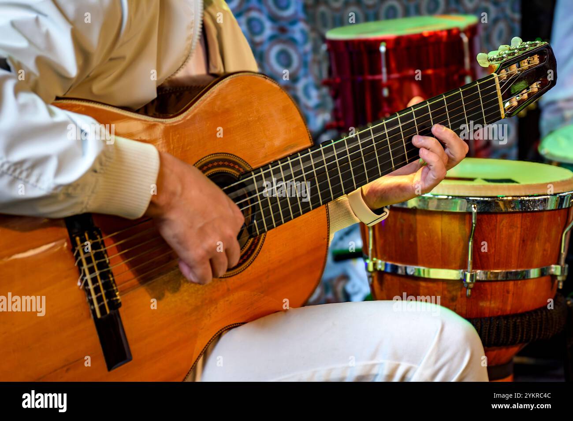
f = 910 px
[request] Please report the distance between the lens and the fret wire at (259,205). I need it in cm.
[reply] 116cm.
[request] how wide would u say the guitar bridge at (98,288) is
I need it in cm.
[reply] 4cm.
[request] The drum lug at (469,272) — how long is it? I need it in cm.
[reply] 14cm.
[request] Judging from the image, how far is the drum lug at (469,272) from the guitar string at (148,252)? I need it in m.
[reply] 0.54m.
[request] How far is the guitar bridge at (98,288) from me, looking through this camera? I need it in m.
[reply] 1.05m.
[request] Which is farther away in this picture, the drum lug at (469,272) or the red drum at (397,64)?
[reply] The red drum.
